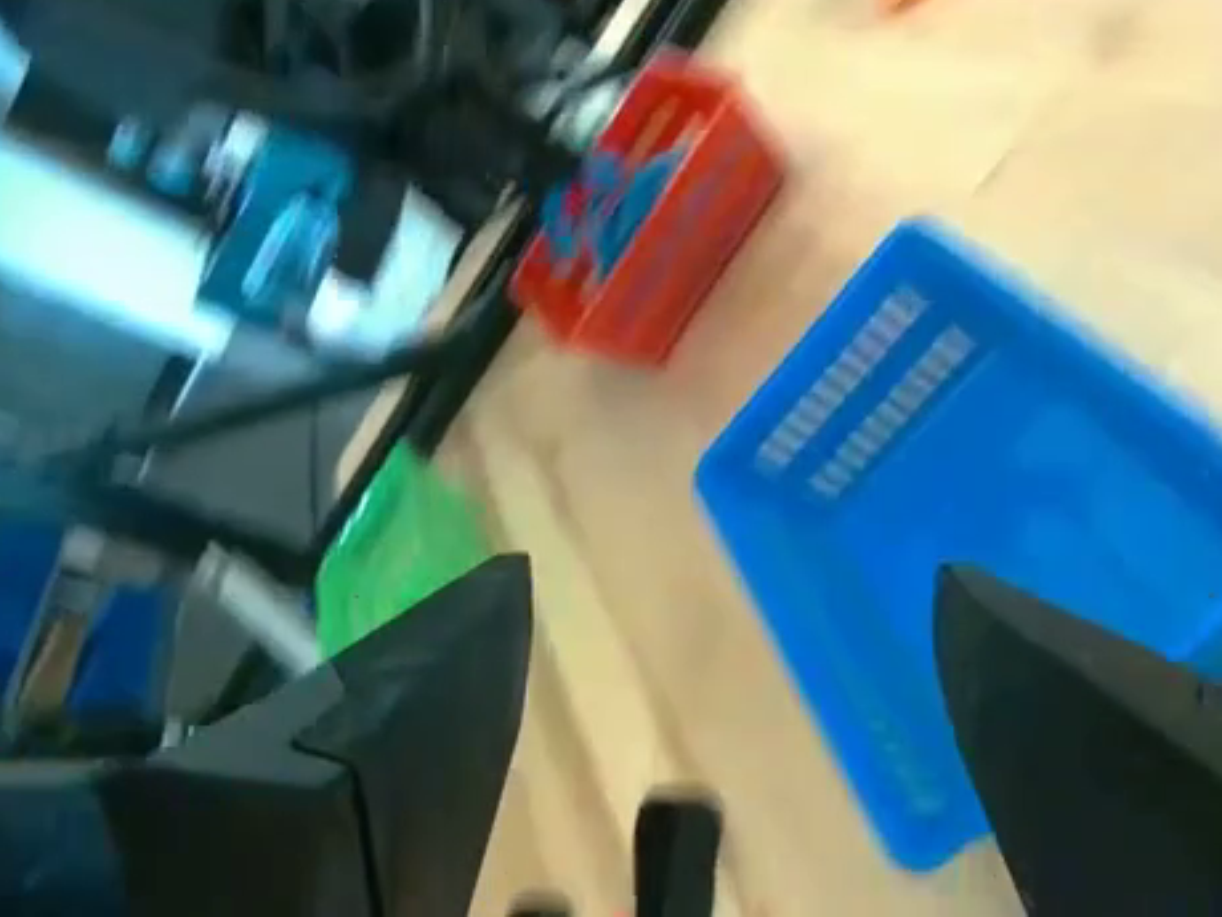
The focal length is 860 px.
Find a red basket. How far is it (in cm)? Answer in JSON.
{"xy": [617, 314], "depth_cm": 42.1}
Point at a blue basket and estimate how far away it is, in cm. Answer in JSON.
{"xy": [949, 437], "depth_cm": 29.2}
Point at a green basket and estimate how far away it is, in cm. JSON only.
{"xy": [429, 522], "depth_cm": 49.3}
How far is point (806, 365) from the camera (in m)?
0.284
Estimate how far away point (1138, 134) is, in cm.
28.3
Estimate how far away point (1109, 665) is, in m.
0.076
